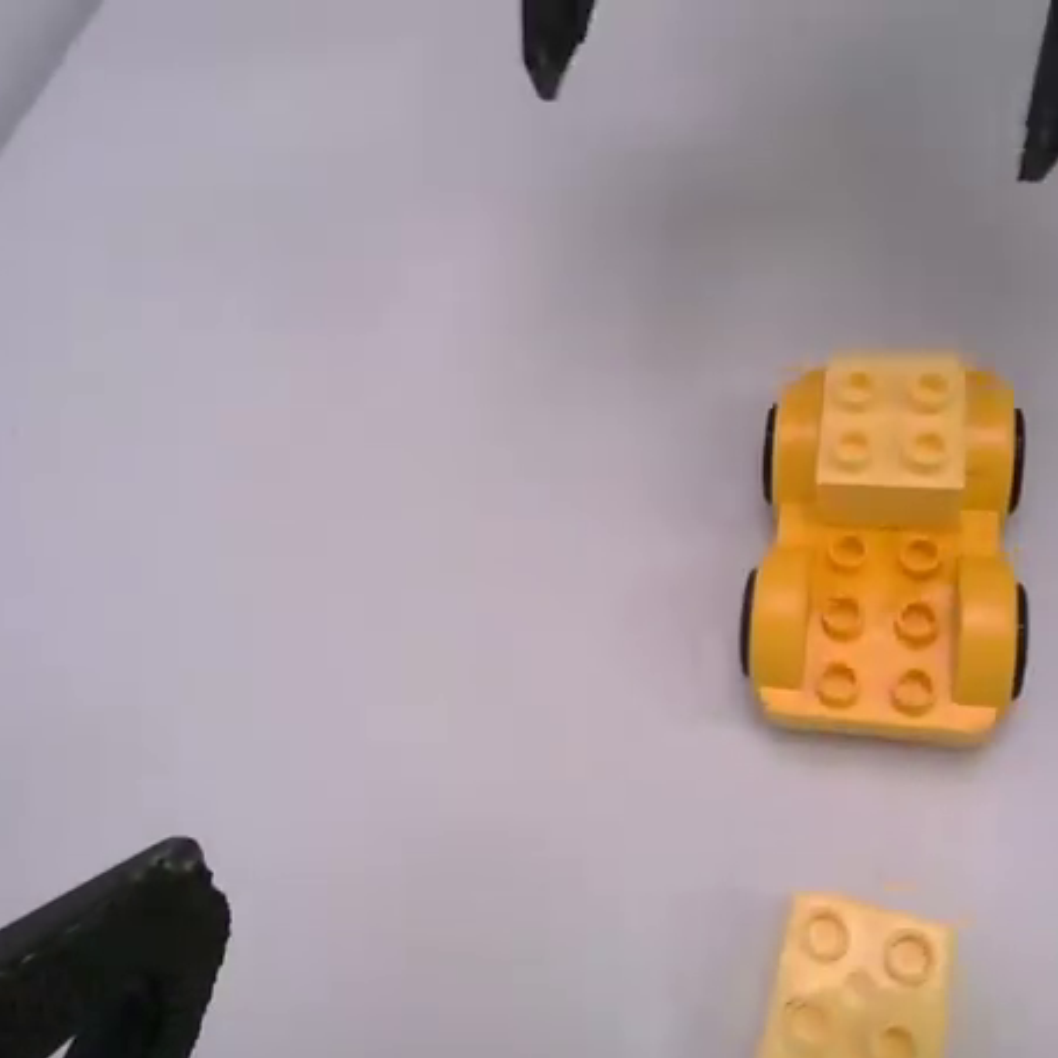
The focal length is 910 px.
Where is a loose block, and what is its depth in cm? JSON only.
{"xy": [857, 1008], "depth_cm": 16.8}
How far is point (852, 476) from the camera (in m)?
0.200
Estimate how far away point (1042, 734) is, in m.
0.204
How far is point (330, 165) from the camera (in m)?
0.356
